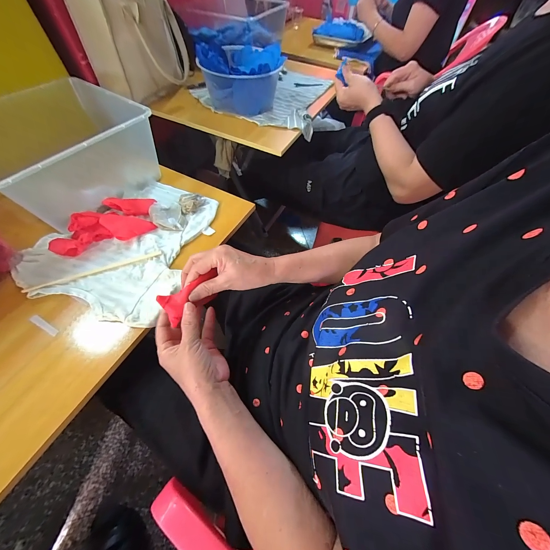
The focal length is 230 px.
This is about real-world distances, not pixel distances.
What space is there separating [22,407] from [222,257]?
1.120 feet

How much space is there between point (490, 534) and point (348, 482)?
2.99 inches

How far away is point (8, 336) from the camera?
0.37m

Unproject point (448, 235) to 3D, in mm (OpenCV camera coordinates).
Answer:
(154, -35, 207)

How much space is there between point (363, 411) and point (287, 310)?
210 mm

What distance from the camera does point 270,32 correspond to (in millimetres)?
811

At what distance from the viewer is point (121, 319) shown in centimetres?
37.8

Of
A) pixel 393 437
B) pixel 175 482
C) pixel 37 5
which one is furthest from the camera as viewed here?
pixel 37 5

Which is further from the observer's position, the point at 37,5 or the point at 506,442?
the point at 37,5

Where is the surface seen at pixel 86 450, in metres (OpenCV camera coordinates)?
(-0.563, 0.525, 0.695)

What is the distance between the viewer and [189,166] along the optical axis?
1.14 metres

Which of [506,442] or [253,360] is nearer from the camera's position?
[506,442]

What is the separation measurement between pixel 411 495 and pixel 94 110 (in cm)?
88.9

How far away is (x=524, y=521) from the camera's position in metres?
0.10

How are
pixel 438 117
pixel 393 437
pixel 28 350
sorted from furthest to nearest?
pixel 438 117, pixel 28 350, pixel 393 437

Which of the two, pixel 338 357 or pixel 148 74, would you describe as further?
pixel 148 74

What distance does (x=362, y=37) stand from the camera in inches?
42.52

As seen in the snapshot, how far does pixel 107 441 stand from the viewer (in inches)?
27.83

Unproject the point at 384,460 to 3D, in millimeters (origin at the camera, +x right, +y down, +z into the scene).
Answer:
(73, 124, 155)

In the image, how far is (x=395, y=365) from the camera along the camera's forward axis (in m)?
0.19

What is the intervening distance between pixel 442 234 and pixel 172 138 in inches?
44.99

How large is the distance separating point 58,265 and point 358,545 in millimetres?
571

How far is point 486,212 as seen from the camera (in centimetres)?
19.1
